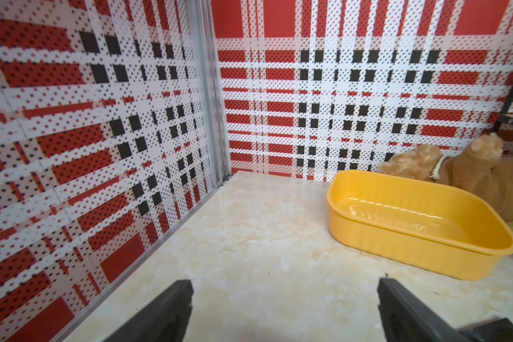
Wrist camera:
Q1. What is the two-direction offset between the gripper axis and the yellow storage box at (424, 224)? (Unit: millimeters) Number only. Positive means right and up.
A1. [266, -157]

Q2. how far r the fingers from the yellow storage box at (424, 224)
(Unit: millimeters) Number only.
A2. 387

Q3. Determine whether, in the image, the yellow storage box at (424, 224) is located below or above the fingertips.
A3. above

